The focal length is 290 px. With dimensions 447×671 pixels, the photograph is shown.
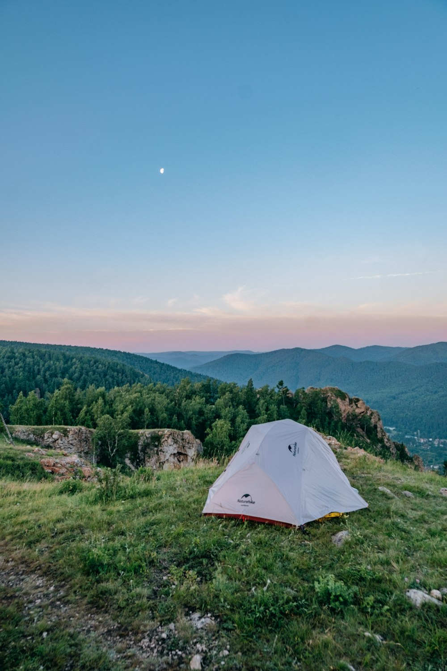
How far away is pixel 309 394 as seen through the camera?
250ft

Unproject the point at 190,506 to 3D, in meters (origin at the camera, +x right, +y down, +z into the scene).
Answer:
(-0.87, 4.53, 7.68)

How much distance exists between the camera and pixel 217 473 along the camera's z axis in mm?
10352

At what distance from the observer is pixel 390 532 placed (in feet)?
20.7

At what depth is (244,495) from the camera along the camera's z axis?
722cm

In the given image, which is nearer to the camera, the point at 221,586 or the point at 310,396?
the point at 221,586

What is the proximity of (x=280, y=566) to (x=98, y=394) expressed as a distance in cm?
7178

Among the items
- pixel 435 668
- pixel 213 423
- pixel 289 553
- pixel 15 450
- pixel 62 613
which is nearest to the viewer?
pixel 435 668

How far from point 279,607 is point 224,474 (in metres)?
4.27

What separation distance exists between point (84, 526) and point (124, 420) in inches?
2036

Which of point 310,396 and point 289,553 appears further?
point 310,396

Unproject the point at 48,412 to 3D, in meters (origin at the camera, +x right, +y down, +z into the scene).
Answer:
(-36.23, 15.91, 60.22)

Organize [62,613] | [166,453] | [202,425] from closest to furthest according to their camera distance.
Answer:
[62,613]
[166,453]
[202,425]

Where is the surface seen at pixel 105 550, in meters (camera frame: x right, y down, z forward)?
(-2.22, 4.06, 5.47)

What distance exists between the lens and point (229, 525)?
670cm

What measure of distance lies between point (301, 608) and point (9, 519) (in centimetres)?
674

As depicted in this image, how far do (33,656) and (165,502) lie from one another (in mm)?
4646

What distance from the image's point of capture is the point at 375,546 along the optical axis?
5.80m

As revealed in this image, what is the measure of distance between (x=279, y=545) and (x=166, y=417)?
2475 inches

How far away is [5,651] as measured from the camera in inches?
132

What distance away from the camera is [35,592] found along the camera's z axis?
4.46m

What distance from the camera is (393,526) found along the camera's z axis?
21.9ft

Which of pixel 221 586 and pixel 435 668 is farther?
pixel 221 586
